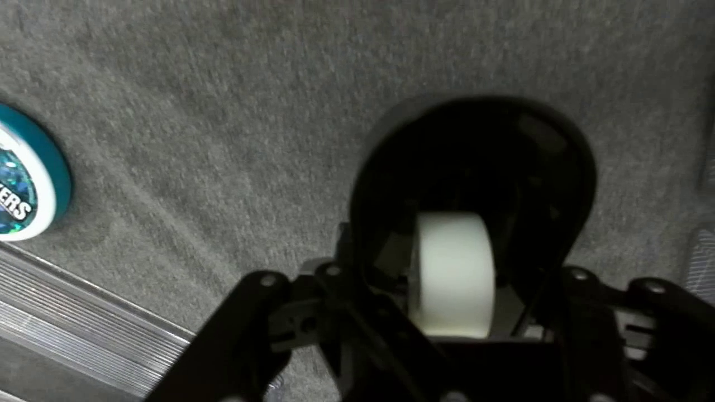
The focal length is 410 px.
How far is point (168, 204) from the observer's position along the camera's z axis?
0.230 m

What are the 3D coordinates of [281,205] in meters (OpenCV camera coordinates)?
(-0.042, 0.001, 0.225)

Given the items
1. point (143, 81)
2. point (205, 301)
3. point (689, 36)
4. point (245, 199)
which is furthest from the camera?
point (205, 301)

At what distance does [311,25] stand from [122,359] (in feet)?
0.873

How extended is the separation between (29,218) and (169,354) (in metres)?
0.127

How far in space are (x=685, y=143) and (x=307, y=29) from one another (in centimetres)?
17.8

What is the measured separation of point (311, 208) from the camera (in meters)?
0.224

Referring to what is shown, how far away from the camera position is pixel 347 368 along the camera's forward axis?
0.341ft

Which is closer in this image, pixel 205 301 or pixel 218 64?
pixel 218 64

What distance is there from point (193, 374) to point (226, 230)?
0.527ft

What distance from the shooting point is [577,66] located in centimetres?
17.8

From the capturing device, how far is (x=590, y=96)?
0.183m

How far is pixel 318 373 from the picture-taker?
0.942 ft

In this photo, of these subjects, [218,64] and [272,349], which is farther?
[218,64]

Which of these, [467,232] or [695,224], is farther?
[695,224]

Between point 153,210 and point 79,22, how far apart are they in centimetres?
9.8

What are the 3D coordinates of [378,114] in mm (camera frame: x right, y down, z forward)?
(10, -42, 196)

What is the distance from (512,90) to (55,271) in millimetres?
287

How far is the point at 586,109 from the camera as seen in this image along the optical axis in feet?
0.611

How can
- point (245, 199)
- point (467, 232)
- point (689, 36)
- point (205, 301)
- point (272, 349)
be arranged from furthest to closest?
point (205, 301)
point (245, 199)
point (689, 36)
point (467, 232)
point (272, 349)

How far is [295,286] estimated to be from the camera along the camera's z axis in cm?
12.1

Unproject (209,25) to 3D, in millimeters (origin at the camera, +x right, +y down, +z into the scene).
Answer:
(-66, -79, 183)

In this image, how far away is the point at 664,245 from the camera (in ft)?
0.698
